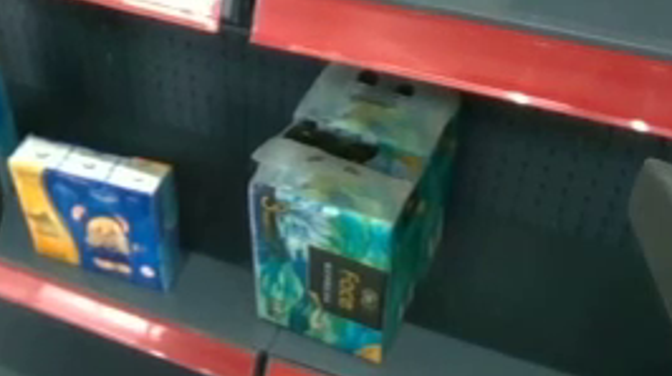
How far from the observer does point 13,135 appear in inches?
35.80

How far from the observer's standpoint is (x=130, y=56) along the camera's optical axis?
37.99 inches

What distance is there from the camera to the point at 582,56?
1.627 feet

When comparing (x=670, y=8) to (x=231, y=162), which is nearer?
(x=670, y=8)

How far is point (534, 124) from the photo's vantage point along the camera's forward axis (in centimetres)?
87.6

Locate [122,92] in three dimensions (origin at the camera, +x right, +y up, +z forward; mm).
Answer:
(-262, 116, 1002)

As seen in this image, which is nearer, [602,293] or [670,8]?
[670,8]

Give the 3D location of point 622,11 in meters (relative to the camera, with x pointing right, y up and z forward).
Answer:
(0.169, 0.105, 0.519)

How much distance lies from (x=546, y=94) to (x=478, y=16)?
0.06 metres

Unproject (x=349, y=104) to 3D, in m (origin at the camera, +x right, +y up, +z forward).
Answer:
(0.011, 0.076, 0.776)

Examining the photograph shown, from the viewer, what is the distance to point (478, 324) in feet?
2.78

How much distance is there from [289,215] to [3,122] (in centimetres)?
38.1

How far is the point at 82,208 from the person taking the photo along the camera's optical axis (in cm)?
79.0

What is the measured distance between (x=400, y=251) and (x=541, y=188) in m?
0.25

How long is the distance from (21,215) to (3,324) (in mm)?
393

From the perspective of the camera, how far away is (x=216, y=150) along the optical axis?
98.4 cm

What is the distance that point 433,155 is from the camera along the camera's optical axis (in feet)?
2.46

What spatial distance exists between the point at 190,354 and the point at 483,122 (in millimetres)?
386

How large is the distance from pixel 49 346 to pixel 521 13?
3.025ft

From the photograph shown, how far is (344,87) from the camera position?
0.79 meters
